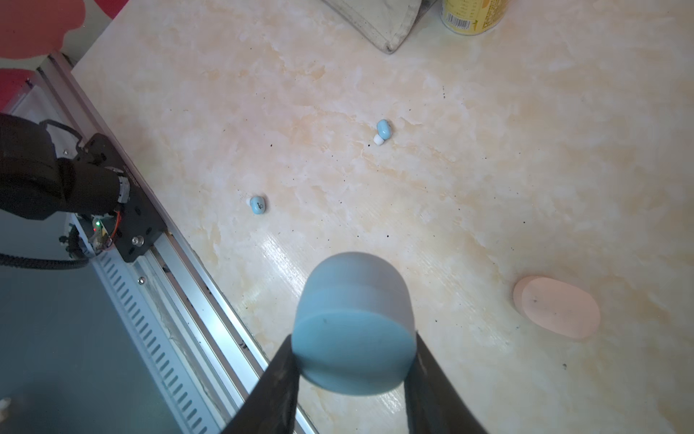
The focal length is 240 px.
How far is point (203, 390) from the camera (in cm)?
28.9
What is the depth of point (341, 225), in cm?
28.5
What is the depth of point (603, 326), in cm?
22.0
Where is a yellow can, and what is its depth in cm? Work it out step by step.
Location: (468, 17)
Endpoints: (441, 17), (501, 17)
Apparent size = 501 − 441 = 60 px
True size ≈ 6.4 cm
Depth = focal length × true size / apparent size = 240 × 6.4 / 60 = 25.6 cm
